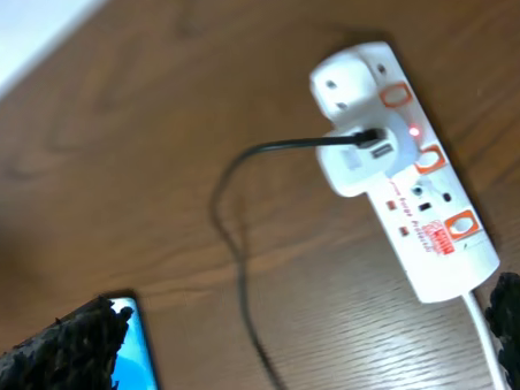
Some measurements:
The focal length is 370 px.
1. I need to line up with the phone. How far sideways?
Should be 18.1 cm left.
2. tcp to the phone along the approach axis, how far
Approx. 24.2 cm.
